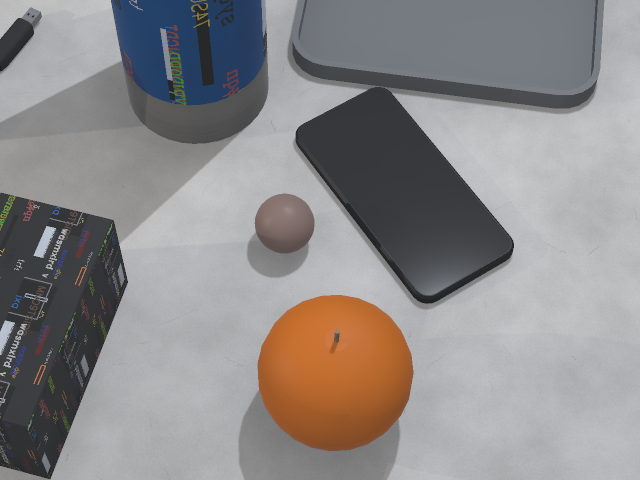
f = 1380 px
The camera's distance to the surface at (353, 355) comes out to 69.0 cm.
The camera's distance to the box near (51, 323) comes out to 70.2 cm.
The camera's distance to the ball near (284, 223) comes out to 77.8 cm.
The camera's distance to the plug near (17, 36) comes out to 86.9 cm.
The camera's distance to the phone near (404, 194) comes out to 81.7 cm.
